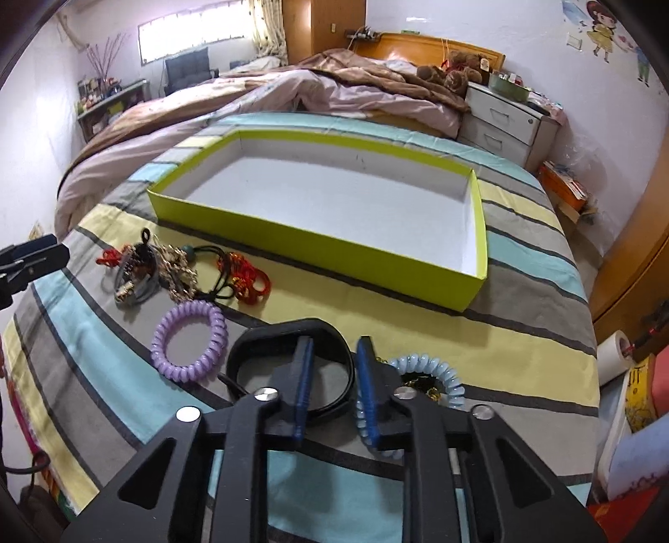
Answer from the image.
- dist the surface at x=295, y=333 to the surface at x=312, y=450 (cm): 5.9
- camera distance difference the surface at x=238, y=343 vs the surface at x=257, y=419 (cm): 5.6
- the surface at x=351, y=449 depth (from camera) (cm): 10.3
- the surface at x=303, y=110 observed depth (cm): 74.6
- depth at the surface at x=295, y=333 (cm): 12.6
- point-to-point distance the surface at x=303, y=110–the surface at x=238, y=343 (cm): 88.1
- the surface at x=312, y=450 camera range (cm): 10.2
- the surface at x=237, y=320 depth (cm): 14.6
